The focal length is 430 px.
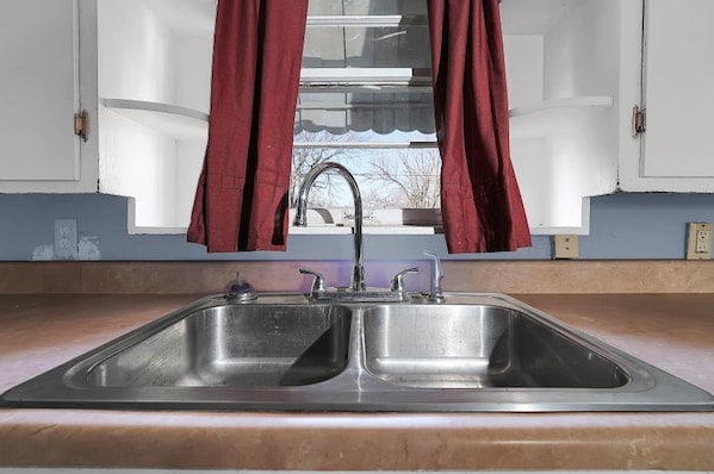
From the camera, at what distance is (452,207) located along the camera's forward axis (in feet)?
3.86

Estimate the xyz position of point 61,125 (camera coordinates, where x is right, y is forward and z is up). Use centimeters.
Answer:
(-72, 105, 27)

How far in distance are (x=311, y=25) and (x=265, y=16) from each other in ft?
0.86

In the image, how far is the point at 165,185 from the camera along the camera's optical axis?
137cm

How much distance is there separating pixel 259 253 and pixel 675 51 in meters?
1.23

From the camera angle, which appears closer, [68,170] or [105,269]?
[68,170]

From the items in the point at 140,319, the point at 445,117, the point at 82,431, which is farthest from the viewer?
the point at 445,117

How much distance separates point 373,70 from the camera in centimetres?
131

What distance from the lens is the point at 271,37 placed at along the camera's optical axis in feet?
3.78

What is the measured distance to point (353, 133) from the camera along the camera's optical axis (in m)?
1.44

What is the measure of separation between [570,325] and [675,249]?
27.4 inches

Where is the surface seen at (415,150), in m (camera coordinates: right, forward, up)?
(0.19, 1.44, 0.29)

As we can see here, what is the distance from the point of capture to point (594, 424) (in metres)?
0.53

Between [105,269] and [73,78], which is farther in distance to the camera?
[105,269]

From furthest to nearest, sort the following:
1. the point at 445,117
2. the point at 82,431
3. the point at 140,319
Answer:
the point at 445,117
the point at 140,319
the point at 82,431

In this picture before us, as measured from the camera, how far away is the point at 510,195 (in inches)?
45.0

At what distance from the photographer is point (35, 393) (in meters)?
0.58

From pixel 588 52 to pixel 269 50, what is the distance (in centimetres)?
86

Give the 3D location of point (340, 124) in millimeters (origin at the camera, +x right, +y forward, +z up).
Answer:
(-56, 1436, 375)

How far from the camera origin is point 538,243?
1.36 meters

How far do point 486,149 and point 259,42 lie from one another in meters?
0.69

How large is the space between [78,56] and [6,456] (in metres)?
0.93
